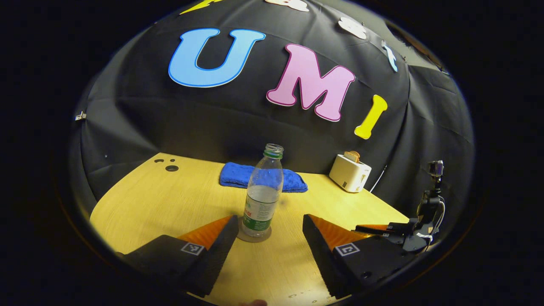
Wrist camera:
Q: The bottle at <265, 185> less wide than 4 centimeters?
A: No
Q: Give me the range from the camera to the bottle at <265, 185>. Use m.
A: I'd estimate 0.204 meters.
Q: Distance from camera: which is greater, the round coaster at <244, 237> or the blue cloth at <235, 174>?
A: The blue cloth is further.
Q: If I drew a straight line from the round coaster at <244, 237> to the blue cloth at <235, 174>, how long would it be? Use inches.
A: They're about 10.2 inches apart.
